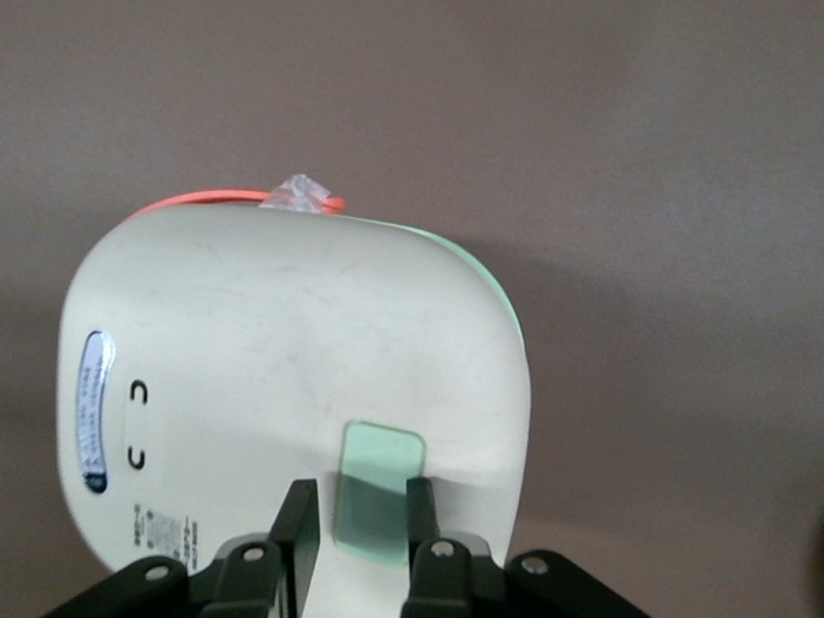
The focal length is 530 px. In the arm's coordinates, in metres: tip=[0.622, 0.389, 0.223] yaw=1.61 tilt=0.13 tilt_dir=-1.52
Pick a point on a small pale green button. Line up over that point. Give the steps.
Small pale green button: at (382, 456)
Going straight down, the gripper lands at: (369, 486)
Gap right in the picture ≈ 0.004 m
Gap up in the picture ≈ 0.009 m
Picture right, in the arm's axes = (cos(yaw), sin(yaw)) = (cos(1.61), sin(1.61)) = (-0.039, 0.999)
Picture up, in the arm's axes = (-sin(yaw), cos(yaw)) = (-0.999, -0.039)
Move = gap right × picture right + gap up × picture up = 0.004 × (-0.039, 0.999) + 0.009 × (-0.999, -0.039) = (-0.009, 0.004) m
New position = tip + move = (0.622, 0.389) + (-0.009, 0.004) = (0.613, 0.393) m
Distance to move = √((-0.009)² + 0.004²) = 0.010 m
Already lined up (within 0.02 m)? 0.010 < 0.02, so yes
